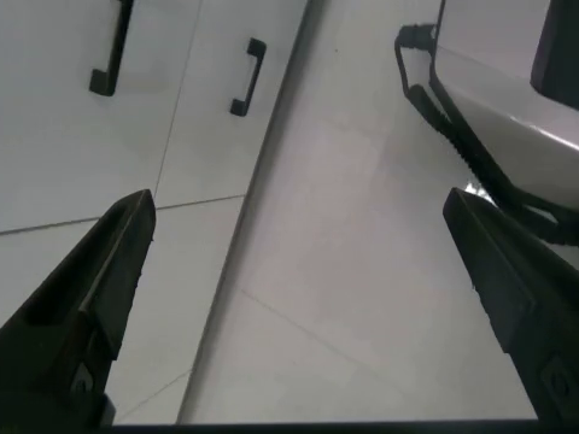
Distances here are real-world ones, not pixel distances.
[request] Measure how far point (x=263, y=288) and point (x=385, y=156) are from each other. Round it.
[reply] 37 centimetres.
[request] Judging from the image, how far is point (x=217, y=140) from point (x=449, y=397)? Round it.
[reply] 58 centimetres.
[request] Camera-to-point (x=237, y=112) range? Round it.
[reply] 55 centimetres.
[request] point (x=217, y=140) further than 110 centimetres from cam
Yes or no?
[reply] No.
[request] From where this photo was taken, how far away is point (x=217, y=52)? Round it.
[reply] 48 centimetres.
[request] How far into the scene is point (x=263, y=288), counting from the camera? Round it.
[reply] 84 centimetres.
